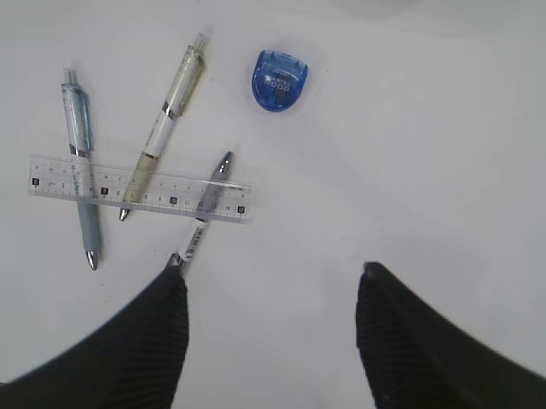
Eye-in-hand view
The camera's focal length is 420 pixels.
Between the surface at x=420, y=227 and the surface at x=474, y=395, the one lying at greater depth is the surface at x=420, y=227.
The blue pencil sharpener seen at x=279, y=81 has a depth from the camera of 0.290 m.
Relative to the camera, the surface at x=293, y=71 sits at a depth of 0.291 m.
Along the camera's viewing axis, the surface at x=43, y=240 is 0.325 m out.
